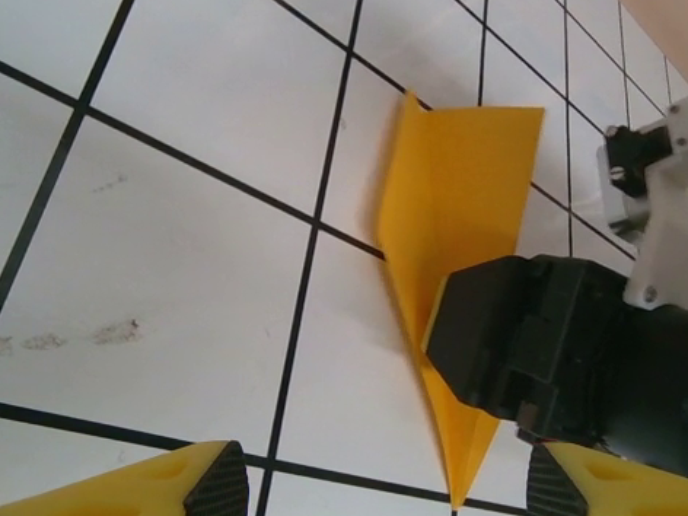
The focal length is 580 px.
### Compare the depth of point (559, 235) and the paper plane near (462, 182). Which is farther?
Point (559, 235).

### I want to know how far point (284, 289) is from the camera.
23.3 cm.

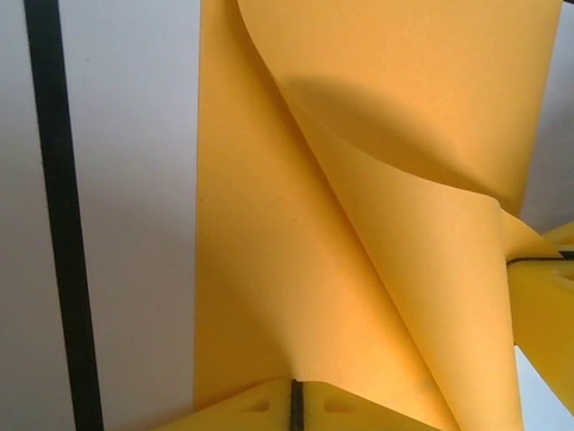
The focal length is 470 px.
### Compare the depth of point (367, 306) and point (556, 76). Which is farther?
Point (556, 76).

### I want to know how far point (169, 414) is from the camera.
7.9 cm.

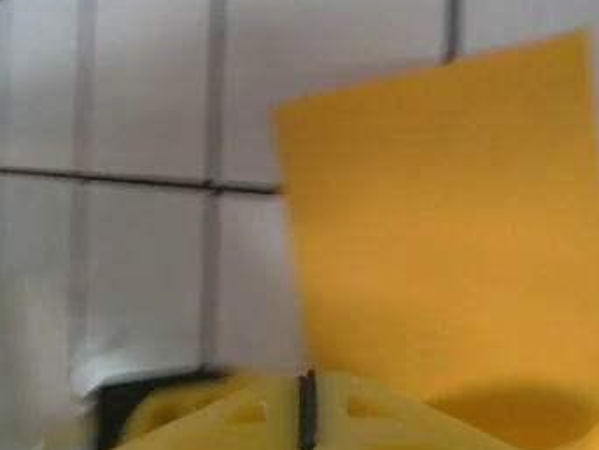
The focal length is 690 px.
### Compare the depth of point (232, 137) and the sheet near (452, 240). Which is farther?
Point (232, 137).

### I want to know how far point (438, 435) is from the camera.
7.5 cm.

